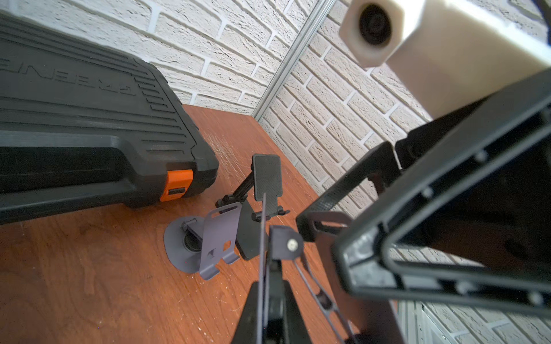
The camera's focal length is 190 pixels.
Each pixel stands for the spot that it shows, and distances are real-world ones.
Operator: Distance between the spot at pixel <196, 43> and the spot at pixel <384, 88> please
Robot: 50.3cm
Operator: How far from the spot at pixel <81, 66> is the spot at pixel <50, 66>?
Robot: 3.6cm
Operator: What's the depth of the spot at pixel <384, 88> in this frame?
Robot: 53.2cm
Operator: Depth to the spot at pixel <50, 66>, please.
Robot: 23.6cm
Operator: Which is farther out, the spot at pixel <81, 66> or the spot at pixel <347, 37>?
Robot: The spot at pixel <81, 66>
